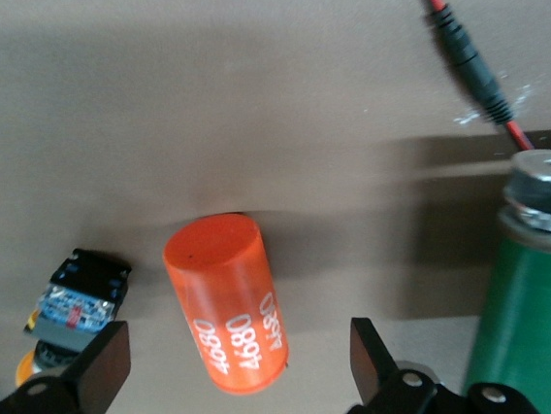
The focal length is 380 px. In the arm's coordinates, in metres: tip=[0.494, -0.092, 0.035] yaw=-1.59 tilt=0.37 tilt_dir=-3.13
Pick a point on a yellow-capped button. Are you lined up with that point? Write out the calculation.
Yellow-capped button: pixel (74, 308)
Where the gripper would land: (242, 316)
Error right in the picture ≈ -0.084 m
Error up in the picture ≈ -0.007 m, ignoring height (the point only appears above the landing spot because of the viewpoint)
Picture right, in the arm's axes = (cos(yaw), sin(yaw)) = (cos(-1.59), sin(-1.59)) = (-0.019, -1.000)
Picture up, in the arm's axes = (-sin(yaw), cos(yaw)) = (1.000, -0.019)
Move = error right × picture right + error up × picture up = -0.084 × (-0.019, -1.000) + (-0.007) × (1.000, -0.019) = (-0.005, 0.084) m
Target = tip + move = (0.494, -0.092) + (-0.005, 0.084) = (0.489, -0.008) m
Length of the move = √((-0.005)² + 0.084²) = 0.084 m
Lined up (within 0.02 m)? 0.084 ≥ 0.02, so no
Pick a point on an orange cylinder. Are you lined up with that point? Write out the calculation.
Orange cylinder: pixel (227, 302)
Where the gripper would land: (242, 316)
Error right in the picture ≈ -0.006 m
Error up in the picture ≈ 0.008 m
Picture right, in the arm's axes = (cos(yaw), sin(yaw)) = (cos(-1.59), sin(-1.59)) = (-0.019, -1.000)
Picture up, in the arm's axes = (-sin(yaw), cos(yaw)) = (1.000, -0.019)
Move = error right × picture right + error up × picture up = -0.006 × (-0.019, -1.000) + 0.008 × (1.000, -0.019) = (0.008, 0.006) m
Target = tip + move = (0.494, -0.092) + (0.008, 0.006) = (0.502, -0.086) m
Length of the move = √(0.008² + 0.006²) = 0.010 m
Lined up (within 0.02 m)? 0.010 < 0.02, so yes
